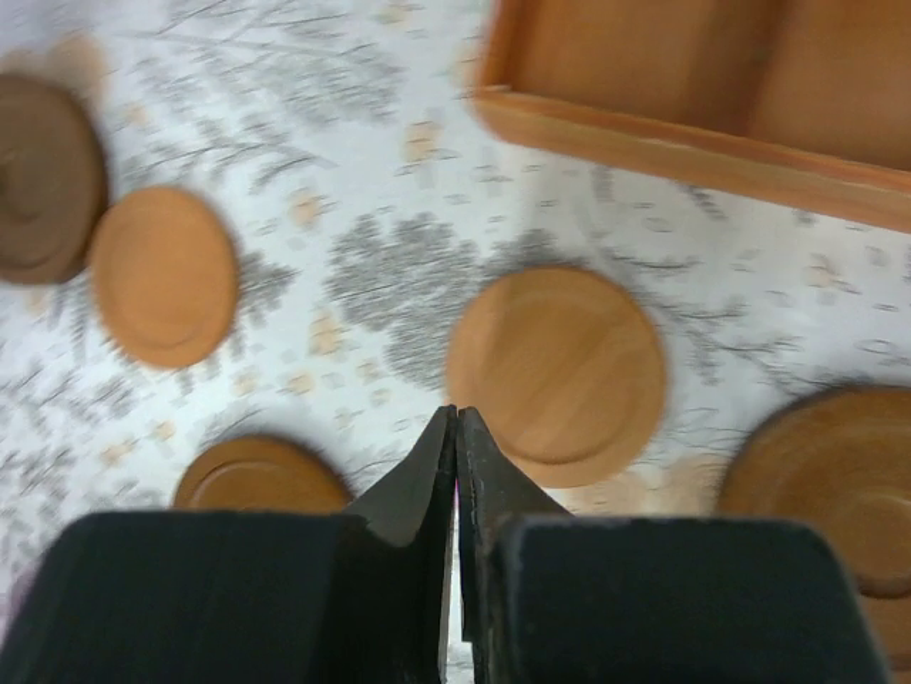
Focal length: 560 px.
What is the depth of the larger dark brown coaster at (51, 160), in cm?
28.6
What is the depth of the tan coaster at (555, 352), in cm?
22.2
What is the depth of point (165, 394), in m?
0.288
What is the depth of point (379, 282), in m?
0.247
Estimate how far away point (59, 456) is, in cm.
31.5
